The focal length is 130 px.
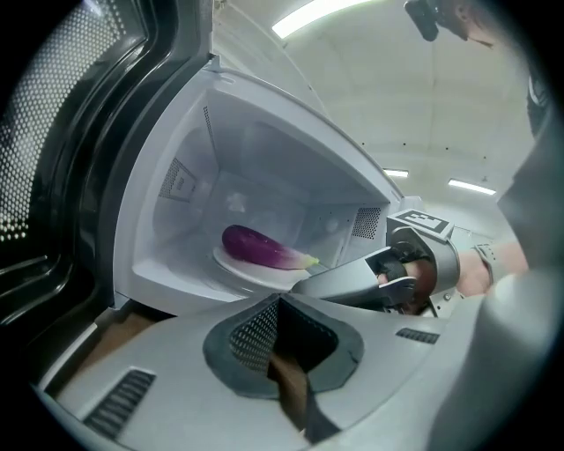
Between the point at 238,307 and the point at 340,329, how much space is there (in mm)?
62

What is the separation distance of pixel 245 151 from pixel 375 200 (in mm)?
224

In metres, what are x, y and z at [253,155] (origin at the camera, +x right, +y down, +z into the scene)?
(-0.048, -0.116, 0.202)

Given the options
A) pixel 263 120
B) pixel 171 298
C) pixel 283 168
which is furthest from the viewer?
pixel 283 168

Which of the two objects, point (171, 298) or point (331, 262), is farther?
point (331, 262)

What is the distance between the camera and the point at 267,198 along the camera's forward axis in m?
0.372

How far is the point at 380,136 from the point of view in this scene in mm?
2446

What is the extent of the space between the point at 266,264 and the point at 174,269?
0.114m

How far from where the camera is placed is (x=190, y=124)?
3.63 inches

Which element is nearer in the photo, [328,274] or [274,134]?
[328,274]

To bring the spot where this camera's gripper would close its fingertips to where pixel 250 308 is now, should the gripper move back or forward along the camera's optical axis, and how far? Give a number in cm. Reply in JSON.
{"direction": "back", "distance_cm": 3.3}

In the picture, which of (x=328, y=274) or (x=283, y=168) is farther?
(x=283, y=168)

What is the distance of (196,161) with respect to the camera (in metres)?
0.187

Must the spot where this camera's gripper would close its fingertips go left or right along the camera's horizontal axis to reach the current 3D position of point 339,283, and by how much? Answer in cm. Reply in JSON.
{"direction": "right", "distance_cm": 3.6}

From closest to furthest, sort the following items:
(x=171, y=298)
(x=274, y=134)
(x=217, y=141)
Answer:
(x=171, y=298) → (x=274, y=134) → (x=217, y=141)

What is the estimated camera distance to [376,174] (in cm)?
15.6

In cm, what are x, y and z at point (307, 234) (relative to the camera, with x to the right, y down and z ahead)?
(7.0, 2.5, 35.9)

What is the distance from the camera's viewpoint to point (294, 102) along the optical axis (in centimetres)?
10.5

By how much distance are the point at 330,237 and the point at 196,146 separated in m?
0.290

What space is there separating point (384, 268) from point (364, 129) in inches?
151.10

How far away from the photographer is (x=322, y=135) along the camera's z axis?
120 mm

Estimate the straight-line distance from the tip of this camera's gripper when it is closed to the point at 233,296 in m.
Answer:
0.057

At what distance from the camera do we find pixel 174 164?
13.6 centimetres

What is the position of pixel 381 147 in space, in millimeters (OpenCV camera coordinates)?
(2579, -2044, 2707)

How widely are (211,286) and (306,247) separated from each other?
26.9 centimetres

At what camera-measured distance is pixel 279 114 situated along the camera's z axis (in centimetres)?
10.2

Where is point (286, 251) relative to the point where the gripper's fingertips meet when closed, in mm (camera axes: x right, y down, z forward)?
(-1, -15, 86)
